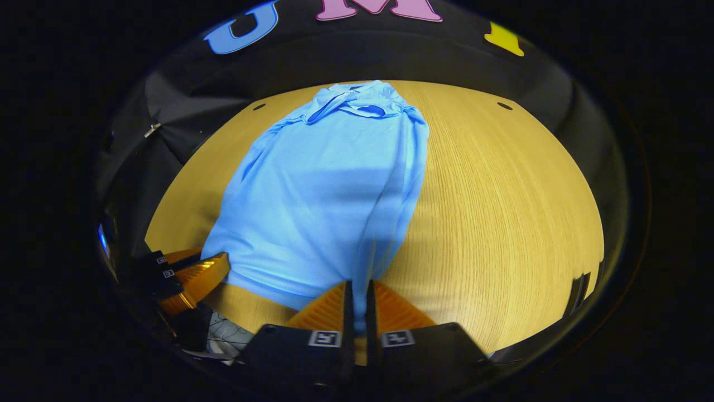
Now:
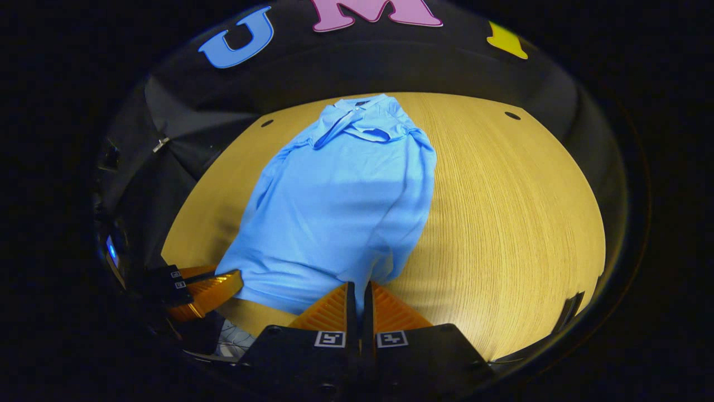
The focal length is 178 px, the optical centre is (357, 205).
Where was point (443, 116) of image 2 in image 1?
[436, 101]
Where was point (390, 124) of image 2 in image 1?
[384, 103]
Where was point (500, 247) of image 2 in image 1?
[502, 215]
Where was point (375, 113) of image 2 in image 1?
[370, 95]
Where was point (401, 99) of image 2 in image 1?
[395, 85]
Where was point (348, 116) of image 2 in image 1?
[342, 96]
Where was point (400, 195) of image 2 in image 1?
[397, 161]
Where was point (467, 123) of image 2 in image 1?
[460, 108]
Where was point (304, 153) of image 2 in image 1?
[296, 128]
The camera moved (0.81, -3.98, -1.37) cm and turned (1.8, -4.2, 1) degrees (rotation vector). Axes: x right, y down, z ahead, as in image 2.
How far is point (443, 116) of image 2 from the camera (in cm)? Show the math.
Same point in image 1: (436, 101)
Lens distortion: too large to triangulate
Depth by eye ≈ 34.6 cm
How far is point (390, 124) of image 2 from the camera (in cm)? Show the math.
Same point in image 1: (384, 103)
Lens distortion: too large to triangulate
Depth by eye ≈ 32.4 cm
